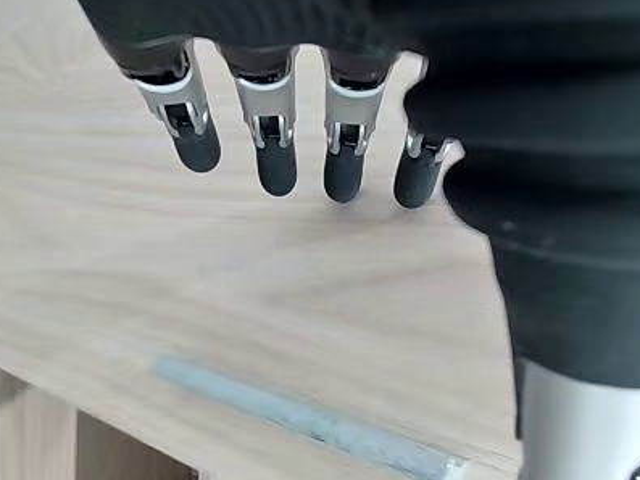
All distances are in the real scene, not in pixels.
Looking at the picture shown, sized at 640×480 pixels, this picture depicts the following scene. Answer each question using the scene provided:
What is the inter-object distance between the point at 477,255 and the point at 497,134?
0.110 meters

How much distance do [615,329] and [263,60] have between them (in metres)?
0.098

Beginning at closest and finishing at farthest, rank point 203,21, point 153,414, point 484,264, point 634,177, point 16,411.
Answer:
point 634,177 < point 203,21 < point 484,264 < point 153,414 < point 16,411

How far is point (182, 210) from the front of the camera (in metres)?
0.235

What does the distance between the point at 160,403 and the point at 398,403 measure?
10.9 centimetres

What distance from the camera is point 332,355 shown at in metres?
0.176

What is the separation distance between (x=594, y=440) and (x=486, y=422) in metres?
0.086

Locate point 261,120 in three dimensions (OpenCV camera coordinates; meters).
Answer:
(-0.018, -0.037, 0.165)

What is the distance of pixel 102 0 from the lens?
86mm

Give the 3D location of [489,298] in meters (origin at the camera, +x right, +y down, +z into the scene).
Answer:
(0.053, 0.019, 0.158)

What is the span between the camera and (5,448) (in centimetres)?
63.3

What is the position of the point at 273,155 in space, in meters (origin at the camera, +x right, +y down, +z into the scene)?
(-0.016, -0.029, 0.182)

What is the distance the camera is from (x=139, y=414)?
21.4 cm

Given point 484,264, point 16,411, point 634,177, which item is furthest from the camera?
point 16,411

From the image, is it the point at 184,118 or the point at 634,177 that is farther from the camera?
the point at 184,118

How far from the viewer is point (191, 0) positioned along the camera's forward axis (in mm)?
79

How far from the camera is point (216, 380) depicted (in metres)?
0.202

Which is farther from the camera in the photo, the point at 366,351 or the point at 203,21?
the point at 366,351

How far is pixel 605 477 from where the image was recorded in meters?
0.070

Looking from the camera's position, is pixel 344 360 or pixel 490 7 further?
pixel 344 360

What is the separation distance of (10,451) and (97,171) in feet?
1.875

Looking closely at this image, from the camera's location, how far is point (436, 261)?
165 mm
